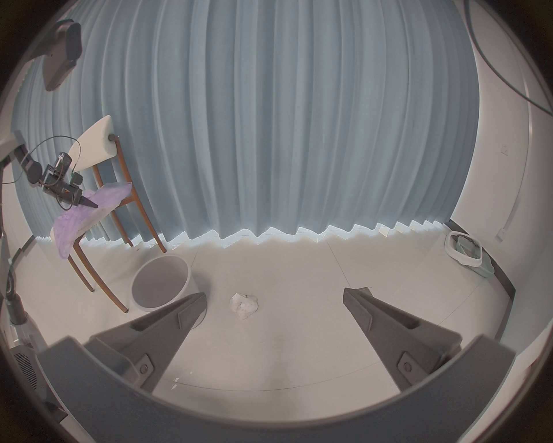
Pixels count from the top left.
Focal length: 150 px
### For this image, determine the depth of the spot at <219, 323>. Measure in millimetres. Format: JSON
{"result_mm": 477}

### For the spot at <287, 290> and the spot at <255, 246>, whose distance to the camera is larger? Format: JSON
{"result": "spot at <255, 246>"}

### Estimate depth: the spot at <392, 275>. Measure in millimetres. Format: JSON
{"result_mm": 600}

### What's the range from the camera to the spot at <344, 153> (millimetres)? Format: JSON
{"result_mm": 644}

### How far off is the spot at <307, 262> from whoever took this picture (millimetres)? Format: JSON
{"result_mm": 714}

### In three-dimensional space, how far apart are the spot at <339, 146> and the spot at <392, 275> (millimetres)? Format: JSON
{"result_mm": 680}

